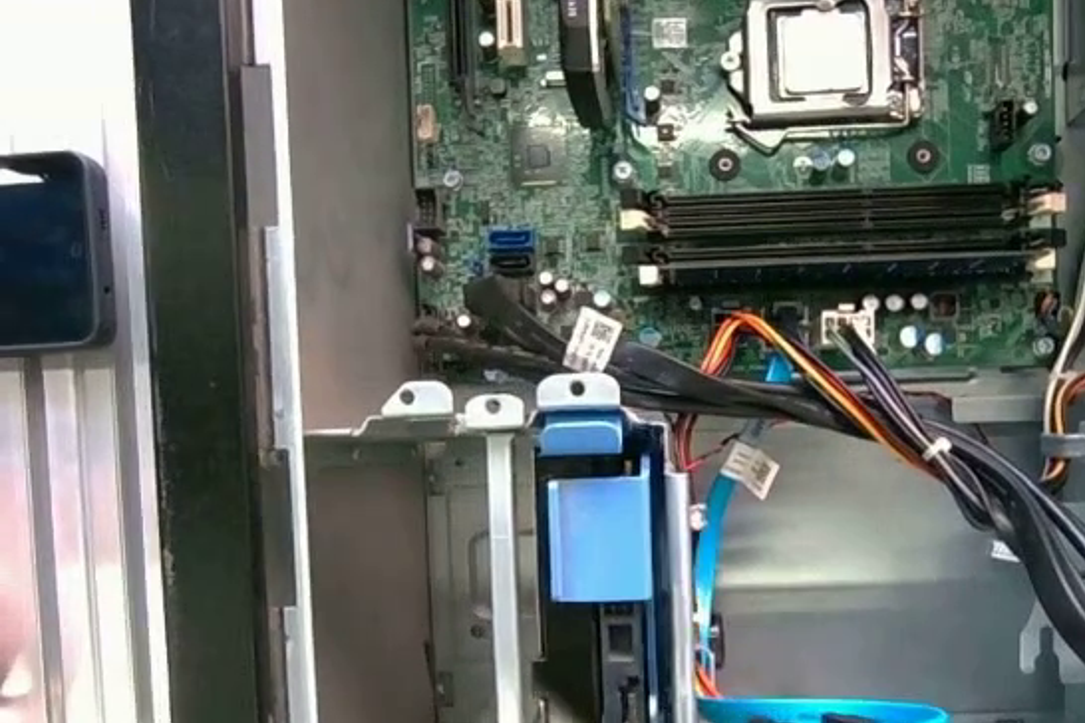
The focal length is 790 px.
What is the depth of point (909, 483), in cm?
31.8
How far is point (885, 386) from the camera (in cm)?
25.1
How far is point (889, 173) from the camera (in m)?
0.295
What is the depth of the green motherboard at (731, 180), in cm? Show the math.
True span: about 24.1 cm
Opposite edges: (416, 180), (1054, 180)
Span in the image = 1054 - 416 = 638 px
Distance from the camera = focal length * true span / span in the image = 790 * 24.1 / 638 = 29.8 cm
